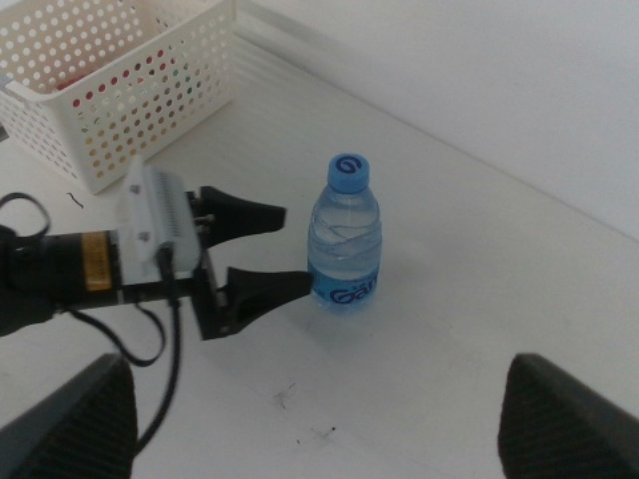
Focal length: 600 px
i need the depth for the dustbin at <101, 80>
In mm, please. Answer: The depth is 570 mm.
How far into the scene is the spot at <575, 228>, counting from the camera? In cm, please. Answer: Roughly 64.0 cm.
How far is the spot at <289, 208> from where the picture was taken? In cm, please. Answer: It's roughly 64.7 cm from the lens.
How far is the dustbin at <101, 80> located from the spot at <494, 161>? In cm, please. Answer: About 43.1 cm.
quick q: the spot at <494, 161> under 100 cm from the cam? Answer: Yes.
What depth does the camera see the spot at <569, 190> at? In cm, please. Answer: About 65.4 cm.
